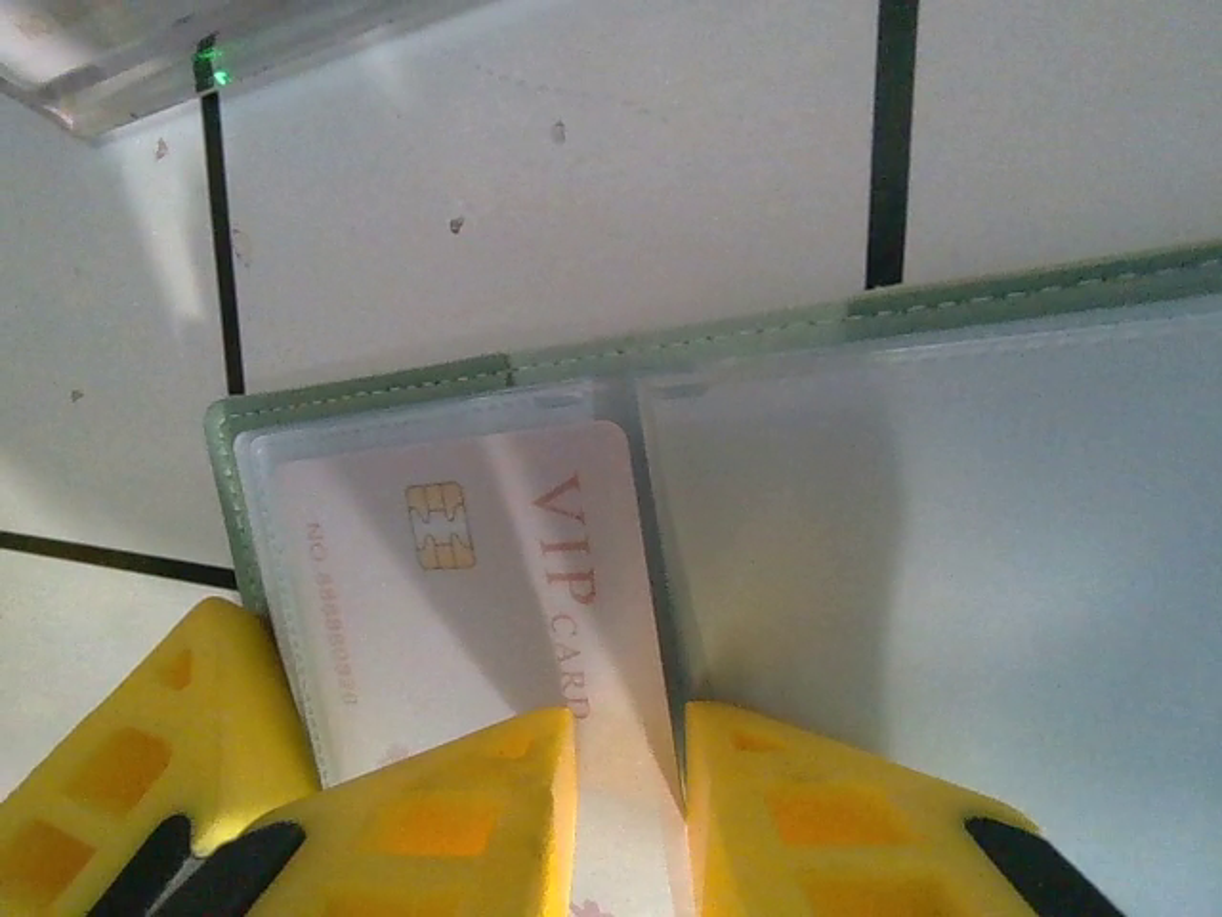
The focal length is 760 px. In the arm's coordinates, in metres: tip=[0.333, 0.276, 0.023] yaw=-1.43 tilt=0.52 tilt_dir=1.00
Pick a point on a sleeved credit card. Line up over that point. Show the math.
Sleeved credit card: pixel (478, 574)
Spot straight below the gripper: (647, 720)
Offset right in the image: about -0.023 m
Offset up in the image: about 0.018 m
Image right, in the arm's axes = (cos(yaw), sin(yaw)) = (cos(-1.43), sin(-1.43)) = (0.140, -0.990)
Image up, in the arm's axes = (-sin(yaw), cos(yaw)) = (0.990, 0.140)
Move = offset right * image right + offset up * image up = -0.023 * (0.140, -0.990) + 0.018 * (0.990, 0.140) = (0.015, 0.025) m
New position = tip + move = (0.333, 0.276) + (0.015, 0.025) = (0.348, 0.301) m
Length of the move = sqrt(0.015^2 + 0.025^2) = 0.029 m
Already lined up (within 0.02 m)? 0.029 >= 0.02, so no
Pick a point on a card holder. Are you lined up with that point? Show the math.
Card holder: pixel (955, 554)
Spot straight below the gripper: (647, 720)
Offset right in the image: about 0.037 m
Offset up in the image: about 0.026 m
Image right, in the arm's axes = (cos(yaw), sin(yaw)) = (cos(-1.43), sin(-1.43)) = (0.140, -0.990)
Image up, in the arm's axes = (-sin(yaw), cos(yaw)) = (0.990, 0.140)
Move = offset right * image right + offset up * image up = 0.037 * (0.140, -0.990) + 0.026 * (0.990, 0.140) = (0.031, -0.033) m
New position = tip + move = (0.333, 0.276) + (0.031, -0.033) = (0.364, 0.243) m
Length of the move = sqrt(0.031^2 + (-0.033)^2) = 0.045 m
Lined up (within 0.02 m)? 0.045 >= 0.02, so no
